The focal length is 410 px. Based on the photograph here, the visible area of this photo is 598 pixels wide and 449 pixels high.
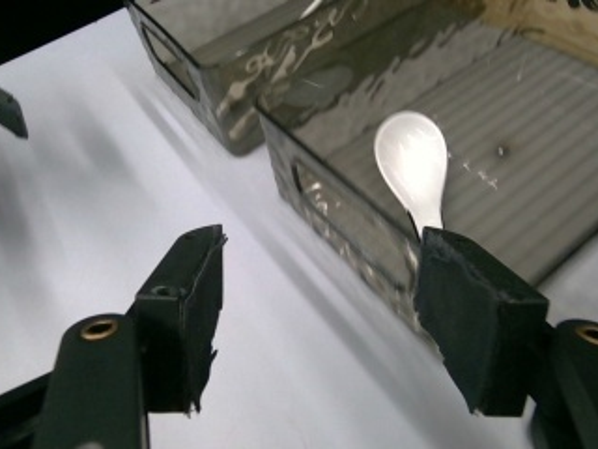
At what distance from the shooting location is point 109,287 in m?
0.246

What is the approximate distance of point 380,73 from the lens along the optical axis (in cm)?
26.4

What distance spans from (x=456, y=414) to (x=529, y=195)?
0.445 feet

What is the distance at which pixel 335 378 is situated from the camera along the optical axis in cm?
20.0

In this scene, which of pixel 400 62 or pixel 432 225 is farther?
pixel 400 62

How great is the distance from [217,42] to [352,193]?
0.924 feet

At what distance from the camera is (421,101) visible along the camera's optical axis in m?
0.302

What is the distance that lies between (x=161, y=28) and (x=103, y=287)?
0.170 m

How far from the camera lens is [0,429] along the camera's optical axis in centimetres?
5.8

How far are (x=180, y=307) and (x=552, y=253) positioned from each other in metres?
0.221

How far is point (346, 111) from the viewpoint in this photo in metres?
0.266

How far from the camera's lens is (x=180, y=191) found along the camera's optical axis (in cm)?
28.3

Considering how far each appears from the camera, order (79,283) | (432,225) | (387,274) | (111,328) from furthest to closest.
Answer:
(79,283) → (432,225) → (387,274) → (111,328)

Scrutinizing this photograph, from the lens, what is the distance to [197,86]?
0.865ft

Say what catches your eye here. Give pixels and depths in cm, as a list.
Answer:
- spoon (413, 163): 24.8 cm

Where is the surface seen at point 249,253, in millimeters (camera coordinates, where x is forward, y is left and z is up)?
(247, 30, -18)

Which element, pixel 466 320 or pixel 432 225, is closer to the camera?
pixel 466 320

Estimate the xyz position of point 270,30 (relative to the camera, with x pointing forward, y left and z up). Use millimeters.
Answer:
(379, 27, 181)
